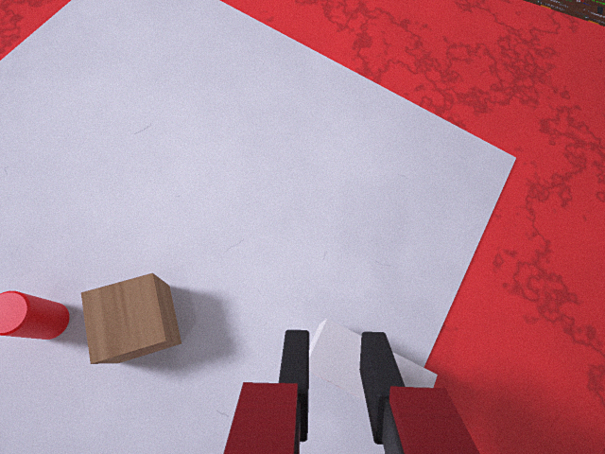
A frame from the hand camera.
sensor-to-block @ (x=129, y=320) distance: 6.9 inches
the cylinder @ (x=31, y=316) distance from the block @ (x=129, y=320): 1.7 inches
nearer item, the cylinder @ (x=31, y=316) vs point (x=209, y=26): The cylinder @ (x=31, y=316)
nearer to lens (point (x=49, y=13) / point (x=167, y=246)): Point (x=167, y=246)
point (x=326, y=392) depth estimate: 7.9 inches
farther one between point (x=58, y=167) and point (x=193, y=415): Point (x=58, y=167)
